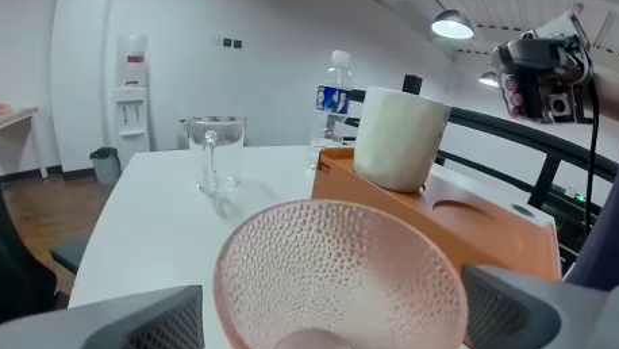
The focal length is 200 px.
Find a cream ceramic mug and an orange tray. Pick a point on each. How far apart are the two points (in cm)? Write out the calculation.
Cream ceramic mug: pixel (400, 131), depth ≈ 16.4 cm
Orange tray: pixel (469, 227), depth ≈ 14.1 cm
Gap in the image plane ≈ 9.4 cm
Depth gap = 16.4 - 14.1 = 2.3 cm
Total distance = √(gap in the image plane² + depth gap²) = √(9.4² + 2.3²) = 9.7 cm
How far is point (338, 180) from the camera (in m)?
0.213
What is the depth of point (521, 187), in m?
0.694
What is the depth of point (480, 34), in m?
3.068
